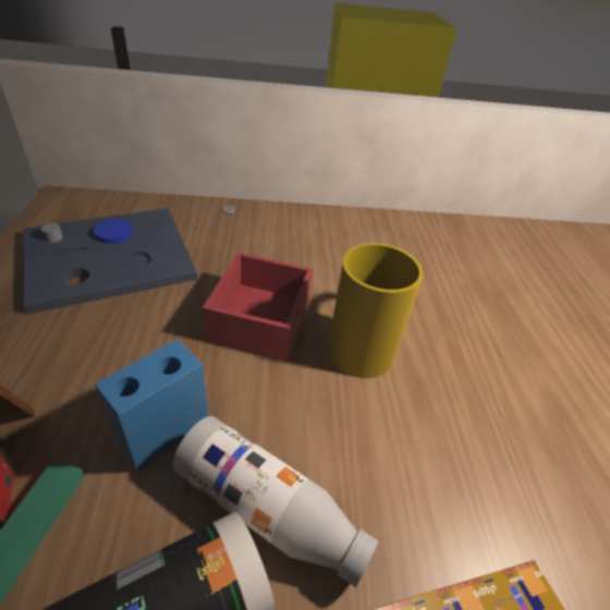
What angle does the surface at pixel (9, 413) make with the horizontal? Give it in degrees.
68
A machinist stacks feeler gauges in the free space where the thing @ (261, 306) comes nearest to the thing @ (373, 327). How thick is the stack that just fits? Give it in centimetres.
3.4
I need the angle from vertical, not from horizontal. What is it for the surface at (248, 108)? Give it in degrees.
0
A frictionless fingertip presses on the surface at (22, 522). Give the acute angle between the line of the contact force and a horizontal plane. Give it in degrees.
90
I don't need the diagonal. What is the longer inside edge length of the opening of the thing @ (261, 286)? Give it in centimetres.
8.4
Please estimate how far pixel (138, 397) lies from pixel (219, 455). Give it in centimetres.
6.7
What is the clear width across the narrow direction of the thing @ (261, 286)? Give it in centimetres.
7.4
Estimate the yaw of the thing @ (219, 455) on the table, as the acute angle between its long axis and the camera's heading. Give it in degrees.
62
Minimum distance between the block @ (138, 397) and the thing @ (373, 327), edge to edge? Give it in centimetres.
13.0
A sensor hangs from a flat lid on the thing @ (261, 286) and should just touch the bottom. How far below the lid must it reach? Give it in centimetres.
4.1
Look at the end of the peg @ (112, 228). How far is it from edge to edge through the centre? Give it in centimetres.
4.3
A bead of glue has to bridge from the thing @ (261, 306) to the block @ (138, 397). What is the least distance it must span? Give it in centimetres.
6.7
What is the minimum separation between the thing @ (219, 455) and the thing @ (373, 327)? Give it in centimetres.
12.2
